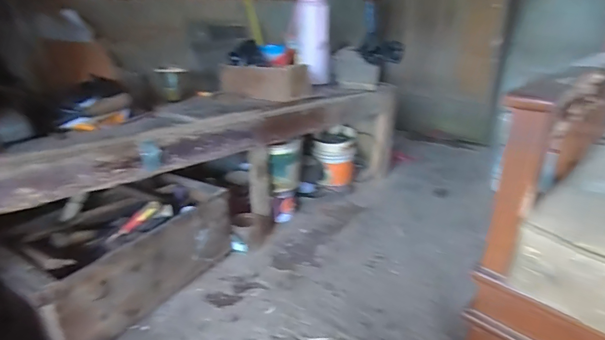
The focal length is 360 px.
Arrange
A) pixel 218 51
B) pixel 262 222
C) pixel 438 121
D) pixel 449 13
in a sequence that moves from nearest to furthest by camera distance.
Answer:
1. pixel 262 222
2. pixel 218 51
3. pixel 449 13
4. pixel 438 121

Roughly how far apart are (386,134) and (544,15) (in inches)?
36.33

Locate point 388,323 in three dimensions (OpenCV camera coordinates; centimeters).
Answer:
(21.0, 37.4, 88.6)

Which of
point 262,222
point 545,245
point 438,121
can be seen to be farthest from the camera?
point 438,121

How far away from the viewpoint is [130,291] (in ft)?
2.83

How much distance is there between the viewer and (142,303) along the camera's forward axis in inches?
35.46

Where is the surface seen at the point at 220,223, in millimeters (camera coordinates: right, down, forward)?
(-239, 155, 1058)

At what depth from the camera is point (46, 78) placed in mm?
1034

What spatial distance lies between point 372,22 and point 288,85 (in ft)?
4.04

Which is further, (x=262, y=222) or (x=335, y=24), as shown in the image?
(x=335, y=24)

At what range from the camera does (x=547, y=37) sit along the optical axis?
5.488ft

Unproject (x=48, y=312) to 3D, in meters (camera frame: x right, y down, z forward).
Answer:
(-0.495, 0.277, 0.707)

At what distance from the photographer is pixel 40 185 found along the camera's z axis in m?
0.69

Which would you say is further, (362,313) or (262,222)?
(262,222)

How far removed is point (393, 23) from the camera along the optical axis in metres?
2.19

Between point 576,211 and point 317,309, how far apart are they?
619 mm

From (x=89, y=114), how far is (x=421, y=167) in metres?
1.39

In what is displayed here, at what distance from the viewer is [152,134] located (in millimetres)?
838

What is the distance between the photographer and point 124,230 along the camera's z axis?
0.92 meters

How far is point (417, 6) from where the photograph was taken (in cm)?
212.9

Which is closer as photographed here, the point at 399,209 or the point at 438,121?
the point at 399,209

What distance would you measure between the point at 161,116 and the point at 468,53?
1.93 metres

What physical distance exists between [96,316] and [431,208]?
112.0cm
